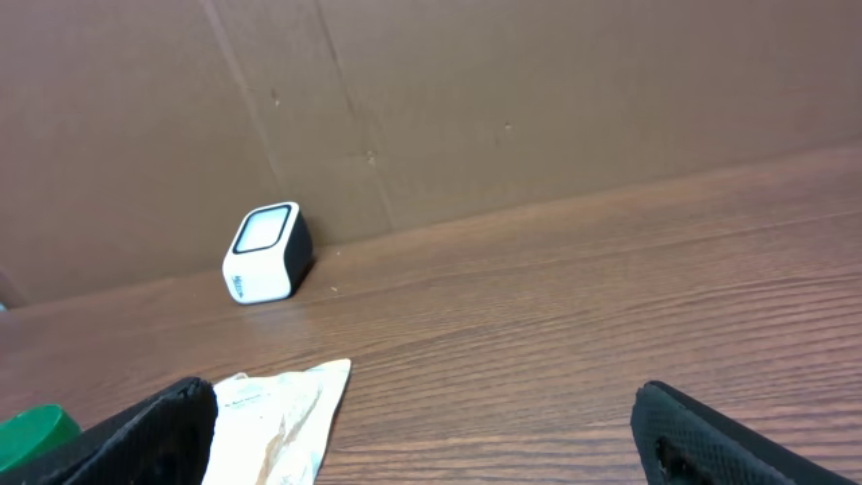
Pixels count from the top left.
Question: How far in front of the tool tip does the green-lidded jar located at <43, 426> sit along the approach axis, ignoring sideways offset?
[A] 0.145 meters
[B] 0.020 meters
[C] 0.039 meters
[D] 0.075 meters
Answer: A

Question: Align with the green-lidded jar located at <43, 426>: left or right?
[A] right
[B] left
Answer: B

